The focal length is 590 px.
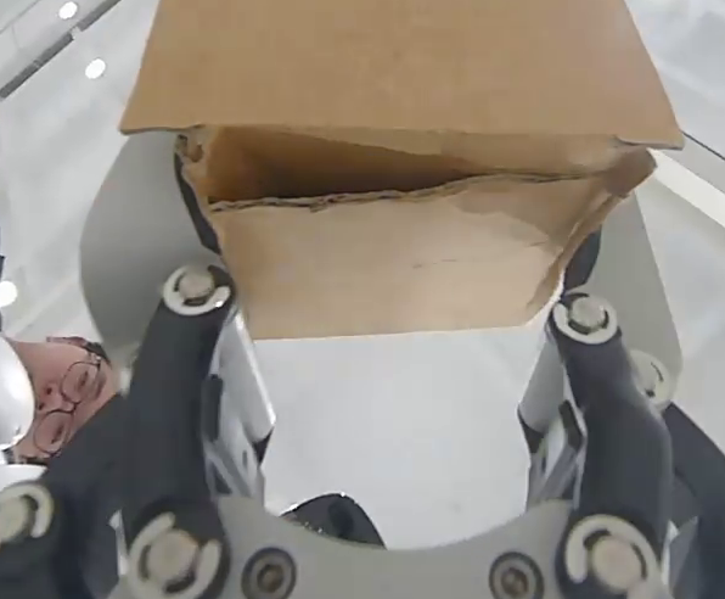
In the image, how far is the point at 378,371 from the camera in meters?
5.88

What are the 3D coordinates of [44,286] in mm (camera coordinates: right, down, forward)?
(-4321, -170, 8137)

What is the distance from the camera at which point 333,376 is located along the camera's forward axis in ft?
20.06

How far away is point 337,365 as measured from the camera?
612.8cm

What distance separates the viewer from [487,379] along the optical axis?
210.89 inches

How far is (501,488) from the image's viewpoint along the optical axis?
5.17 m

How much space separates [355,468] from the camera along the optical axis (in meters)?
5.84

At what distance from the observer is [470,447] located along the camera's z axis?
17.482 feet

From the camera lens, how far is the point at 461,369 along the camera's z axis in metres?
5.48

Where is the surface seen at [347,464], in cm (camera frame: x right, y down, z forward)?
(-13.5, 151.5, 588.0)

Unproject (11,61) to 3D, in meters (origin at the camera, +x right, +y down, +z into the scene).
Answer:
(-5.650, -3.718, 8.824)

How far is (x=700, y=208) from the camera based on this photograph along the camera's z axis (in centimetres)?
548.8
